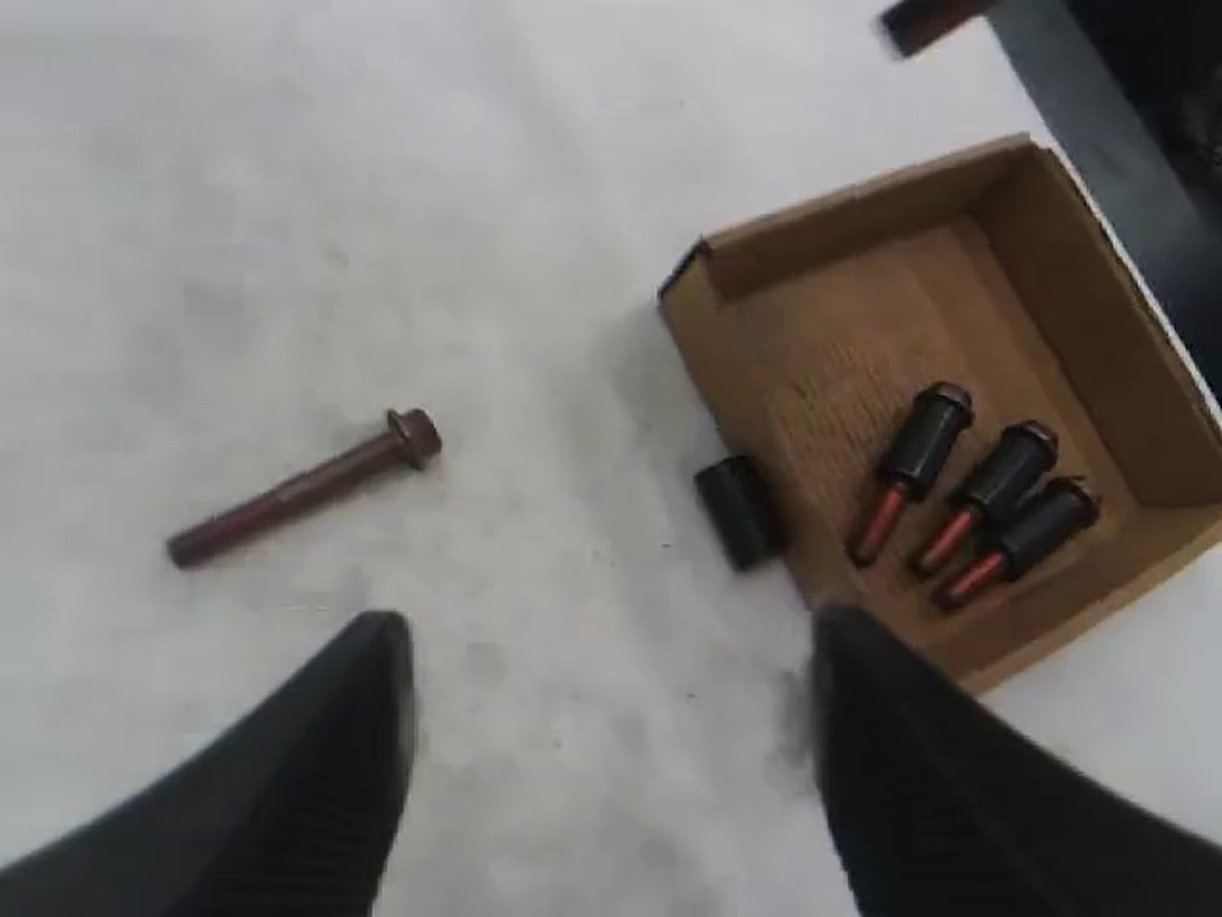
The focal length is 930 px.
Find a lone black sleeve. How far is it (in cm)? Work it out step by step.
Position in the image: (737, 512)
Edge pixels: (720, 460), (767, 562)
Span in the image = √((767 - 720)² + (562 - 460)²) = 112 px
Physical span ≈ 3.4 cm
Distance from the camera = focal length × physical span / span in the image = 930 × 3.4 / 112 = 28.2 cm
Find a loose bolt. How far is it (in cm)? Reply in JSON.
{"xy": [308, 488], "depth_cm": 25.2}
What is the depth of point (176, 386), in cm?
26.0
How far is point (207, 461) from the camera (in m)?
0.256
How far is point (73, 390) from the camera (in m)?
0.252
